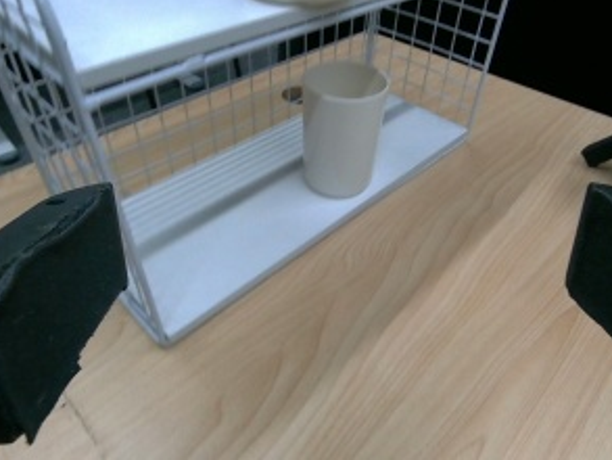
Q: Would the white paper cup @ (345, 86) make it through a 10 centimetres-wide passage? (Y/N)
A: Y
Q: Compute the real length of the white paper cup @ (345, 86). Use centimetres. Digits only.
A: 11.9
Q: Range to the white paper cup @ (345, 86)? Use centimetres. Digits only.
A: 40.6
